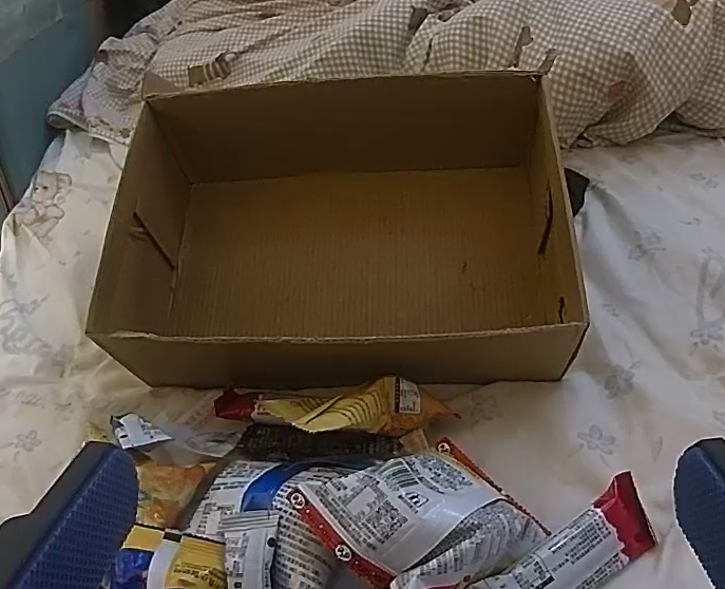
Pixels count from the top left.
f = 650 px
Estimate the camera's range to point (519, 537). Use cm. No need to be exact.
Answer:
Around 28 cm
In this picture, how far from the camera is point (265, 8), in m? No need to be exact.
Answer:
Around 0.83 m
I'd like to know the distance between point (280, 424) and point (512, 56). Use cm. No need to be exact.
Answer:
Around 44 cm
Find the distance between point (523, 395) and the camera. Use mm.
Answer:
Around 391 mm
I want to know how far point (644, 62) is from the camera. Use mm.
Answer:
Around 543 mm
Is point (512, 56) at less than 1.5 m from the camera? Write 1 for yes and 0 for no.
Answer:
1
